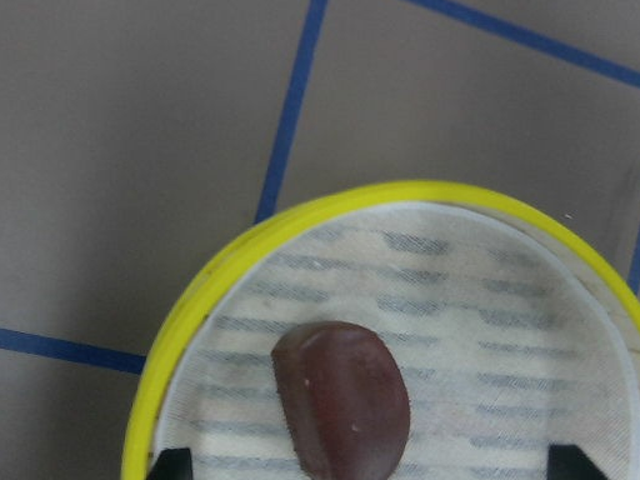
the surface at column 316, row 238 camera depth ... 23.3 centimetres.
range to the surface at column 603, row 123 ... 36.9 centimetres.
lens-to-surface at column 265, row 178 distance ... 32.2 centimetres.
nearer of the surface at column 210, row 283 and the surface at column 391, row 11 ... The surface at column 210, row 283.
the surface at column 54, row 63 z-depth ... 29.8 centimetres.
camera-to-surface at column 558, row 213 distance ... 36.2 centimetres.
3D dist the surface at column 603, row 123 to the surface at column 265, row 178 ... 22.0 centimetres.
